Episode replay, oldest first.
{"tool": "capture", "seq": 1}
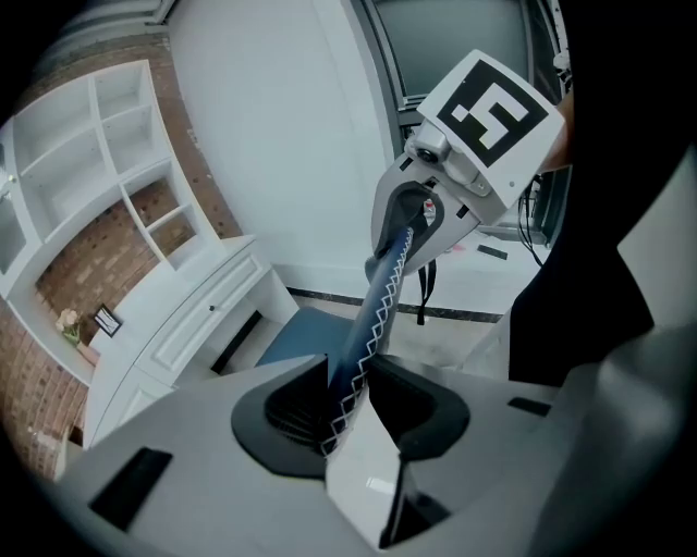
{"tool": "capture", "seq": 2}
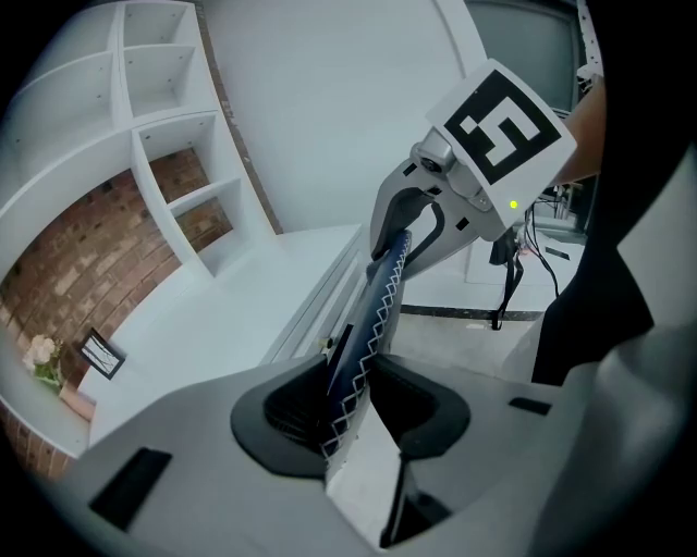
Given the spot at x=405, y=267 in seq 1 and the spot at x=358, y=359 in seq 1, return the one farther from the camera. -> spot at x=405, y=267 in seq 1
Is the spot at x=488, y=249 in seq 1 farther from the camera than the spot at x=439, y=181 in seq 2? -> yes
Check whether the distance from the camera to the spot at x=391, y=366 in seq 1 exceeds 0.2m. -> no
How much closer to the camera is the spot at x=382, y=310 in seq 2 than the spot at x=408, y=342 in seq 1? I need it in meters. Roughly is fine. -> 0.77
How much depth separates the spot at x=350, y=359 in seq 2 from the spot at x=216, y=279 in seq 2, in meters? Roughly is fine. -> 0.34
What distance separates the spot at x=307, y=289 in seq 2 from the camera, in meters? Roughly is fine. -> 0.28
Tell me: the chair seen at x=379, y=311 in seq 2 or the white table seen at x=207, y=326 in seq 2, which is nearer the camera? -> chair
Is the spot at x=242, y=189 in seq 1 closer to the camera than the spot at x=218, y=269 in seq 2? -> no
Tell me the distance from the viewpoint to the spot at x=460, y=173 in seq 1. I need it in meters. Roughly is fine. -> 0.09
